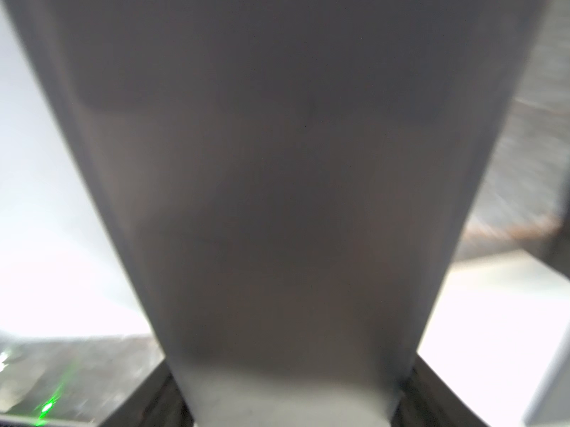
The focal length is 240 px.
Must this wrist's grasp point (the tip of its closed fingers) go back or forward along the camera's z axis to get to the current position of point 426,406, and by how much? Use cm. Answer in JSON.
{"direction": "back", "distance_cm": 3.2}

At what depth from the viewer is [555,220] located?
11.7 centimetres

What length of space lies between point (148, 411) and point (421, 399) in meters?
0.074

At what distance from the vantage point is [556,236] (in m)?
0.118

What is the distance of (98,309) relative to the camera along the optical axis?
13.9cm

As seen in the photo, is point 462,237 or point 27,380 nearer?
point 462,237

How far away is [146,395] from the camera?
6.7 centimetres

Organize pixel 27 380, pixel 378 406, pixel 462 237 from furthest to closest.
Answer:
1. pixel 27 380
2. pixel 462 237
3. pixel 378 406

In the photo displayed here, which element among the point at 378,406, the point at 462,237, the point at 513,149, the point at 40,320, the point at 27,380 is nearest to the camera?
the point at 378,406

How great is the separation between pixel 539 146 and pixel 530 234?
0.046 meters

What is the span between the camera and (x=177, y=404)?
76 mm

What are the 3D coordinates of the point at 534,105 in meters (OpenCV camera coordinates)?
(0.096, -0.039, 0.091)

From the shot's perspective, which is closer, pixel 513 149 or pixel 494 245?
pixel 513 149

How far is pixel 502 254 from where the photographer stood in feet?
0.415

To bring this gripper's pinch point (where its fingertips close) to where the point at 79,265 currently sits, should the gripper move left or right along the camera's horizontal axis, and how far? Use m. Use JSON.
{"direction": "left", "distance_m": 0.106}

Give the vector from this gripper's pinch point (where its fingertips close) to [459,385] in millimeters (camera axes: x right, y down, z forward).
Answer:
(103, 47, 47)

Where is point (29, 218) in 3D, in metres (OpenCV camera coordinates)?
(-0.116, 0.002, 0.109)

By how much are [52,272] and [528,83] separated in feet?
0.739

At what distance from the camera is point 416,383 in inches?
2.71

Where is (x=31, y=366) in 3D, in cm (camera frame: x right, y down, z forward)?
(-17.2, 9.7, 16.5)

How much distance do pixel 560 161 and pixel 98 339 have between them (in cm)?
26.0

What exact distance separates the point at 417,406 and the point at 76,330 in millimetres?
184

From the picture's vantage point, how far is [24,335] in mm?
149

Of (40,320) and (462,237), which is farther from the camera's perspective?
(40,320)

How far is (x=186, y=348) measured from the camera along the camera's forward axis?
0.062 meters

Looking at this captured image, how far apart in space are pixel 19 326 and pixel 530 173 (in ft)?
0.923

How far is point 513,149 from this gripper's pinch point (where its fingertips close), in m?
0.121
